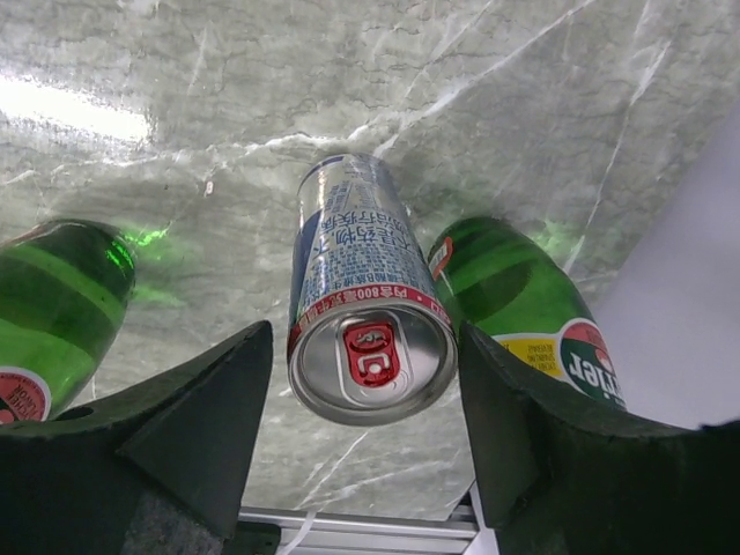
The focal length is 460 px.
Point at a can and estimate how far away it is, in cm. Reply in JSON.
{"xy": [371, 338], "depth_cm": 13.2}
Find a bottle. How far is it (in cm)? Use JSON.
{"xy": [497, 282], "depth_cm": 20.9}
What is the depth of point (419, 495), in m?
0.412
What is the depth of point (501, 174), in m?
0.254
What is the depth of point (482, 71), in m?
0.224
